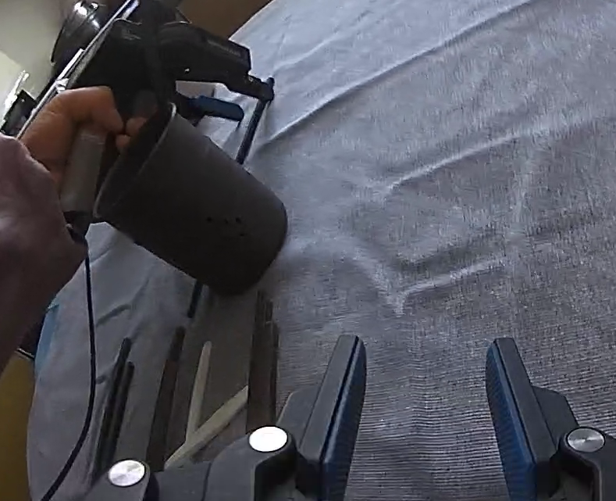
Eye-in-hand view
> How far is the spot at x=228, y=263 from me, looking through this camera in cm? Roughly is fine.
That's 29 cm.
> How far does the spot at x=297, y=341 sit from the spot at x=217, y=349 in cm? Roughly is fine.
That's roughly 7 cm.
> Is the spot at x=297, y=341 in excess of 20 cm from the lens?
Yes.
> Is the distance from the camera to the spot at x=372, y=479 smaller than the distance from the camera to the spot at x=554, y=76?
Yes.
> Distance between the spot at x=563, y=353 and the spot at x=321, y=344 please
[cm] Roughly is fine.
I'd say 12 cm.
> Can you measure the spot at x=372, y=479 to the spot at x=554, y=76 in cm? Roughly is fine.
It comes to 21 cm.
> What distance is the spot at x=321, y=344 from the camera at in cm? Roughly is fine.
Roughly 23 cm.
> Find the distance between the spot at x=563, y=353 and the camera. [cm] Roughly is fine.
15 cm.
